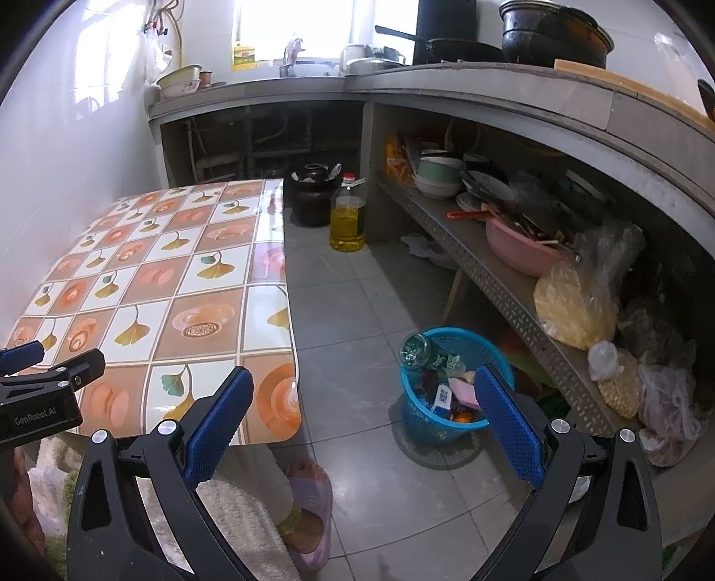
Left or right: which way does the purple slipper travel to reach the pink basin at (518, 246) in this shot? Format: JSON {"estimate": "right"}
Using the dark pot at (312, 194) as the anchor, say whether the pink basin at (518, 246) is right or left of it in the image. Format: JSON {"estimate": "right"}
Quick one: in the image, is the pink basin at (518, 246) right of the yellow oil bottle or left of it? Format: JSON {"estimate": "right"}
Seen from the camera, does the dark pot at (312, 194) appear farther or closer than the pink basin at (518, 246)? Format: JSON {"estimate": "farther"}
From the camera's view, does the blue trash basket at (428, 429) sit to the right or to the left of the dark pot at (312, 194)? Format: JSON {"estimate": "right"}
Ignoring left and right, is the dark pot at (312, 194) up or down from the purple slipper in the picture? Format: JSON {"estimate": "up"}
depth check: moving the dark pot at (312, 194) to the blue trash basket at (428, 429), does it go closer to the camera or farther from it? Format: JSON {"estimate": "closer"}
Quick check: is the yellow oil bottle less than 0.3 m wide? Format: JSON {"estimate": true}
